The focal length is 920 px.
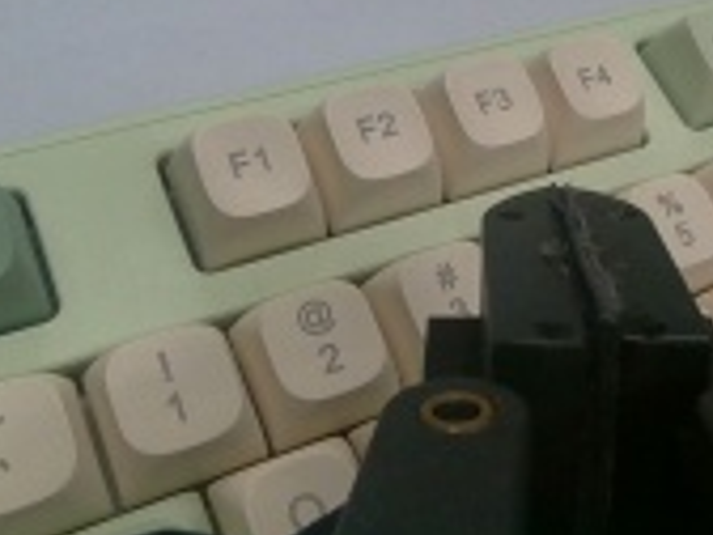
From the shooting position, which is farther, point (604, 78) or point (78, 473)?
point (604, 78)

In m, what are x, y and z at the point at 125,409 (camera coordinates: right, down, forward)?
(-0.026, 0.016, 0.108)

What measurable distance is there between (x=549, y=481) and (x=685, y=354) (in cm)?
1.5

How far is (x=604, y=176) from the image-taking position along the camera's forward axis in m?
0.14

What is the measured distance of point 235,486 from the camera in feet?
0.36

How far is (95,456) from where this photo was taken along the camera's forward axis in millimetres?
109

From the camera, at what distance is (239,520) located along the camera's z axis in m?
0.11

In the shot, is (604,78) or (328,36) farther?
(328,36)

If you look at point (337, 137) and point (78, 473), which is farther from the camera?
point (337, 137)

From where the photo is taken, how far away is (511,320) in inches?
3.05

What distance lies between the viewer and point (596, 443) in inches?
2.96

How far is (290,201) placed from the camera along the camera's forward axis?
0.12m

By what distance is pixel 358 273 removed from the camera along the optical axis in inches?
5.09

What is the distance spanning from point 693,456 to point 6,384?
2.96 inches

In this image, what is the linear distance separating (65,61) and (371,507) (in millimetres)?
144

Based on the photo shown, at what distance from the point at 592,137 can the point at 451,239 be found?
0.03 meters

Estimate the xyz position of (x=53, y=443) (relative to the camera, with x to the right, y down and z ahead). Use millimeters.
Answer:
(-33, 19, 106)

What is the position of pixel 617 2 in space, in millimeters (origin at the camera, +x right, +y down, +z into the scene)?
(62, -63, 213)

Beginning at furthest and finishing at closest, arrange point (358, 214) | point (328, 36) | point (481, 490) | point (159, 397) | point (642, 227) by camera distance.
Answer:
point (328, 36), point (358, 214), point (159, 397), point (642, 227), point (481, 490)

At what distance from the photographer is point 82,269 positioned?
0.411 ft

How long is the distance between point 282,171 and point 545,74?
4.6 cm

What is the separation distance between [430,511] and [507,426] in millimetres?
11

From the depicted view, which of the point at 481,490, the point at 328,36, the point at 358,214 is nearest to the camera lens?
the point at 481,490
